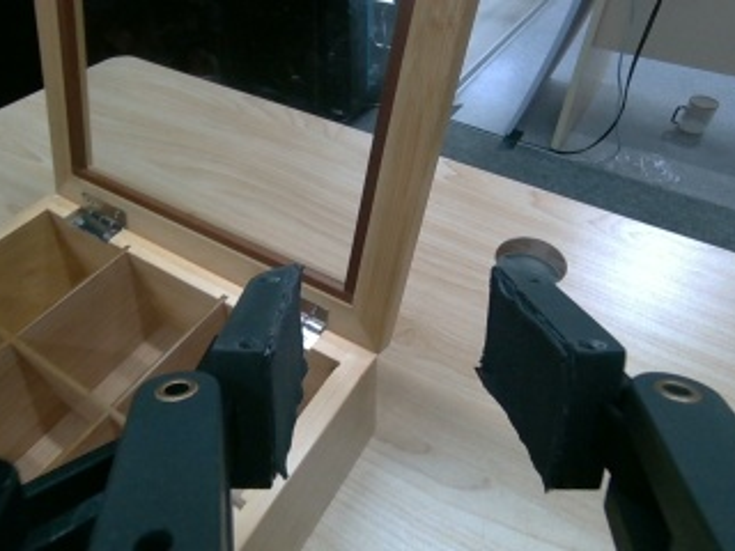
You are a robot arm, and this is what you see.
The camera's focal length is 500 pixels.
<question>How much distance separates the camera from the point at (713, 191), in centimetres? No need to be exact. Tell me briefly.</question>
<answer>From the viewpoint of this photo, the point at (713, 191) is 148 centimetres away.</answer>
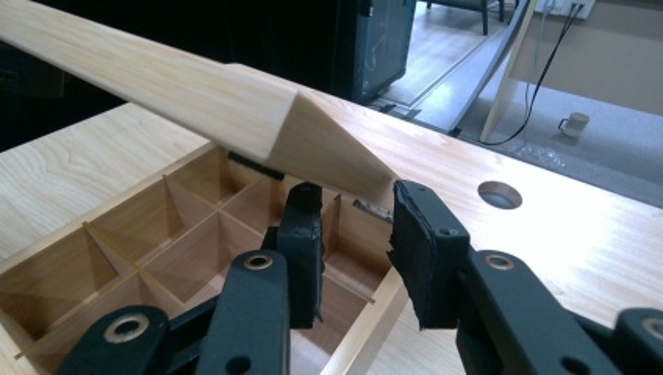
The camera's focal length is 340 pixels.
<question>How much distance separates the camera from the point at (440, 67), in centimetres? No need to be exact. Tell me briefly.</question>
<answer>From the viewpoint of this photo, the point at (440, 67) is 235 centimetres away.</answer>
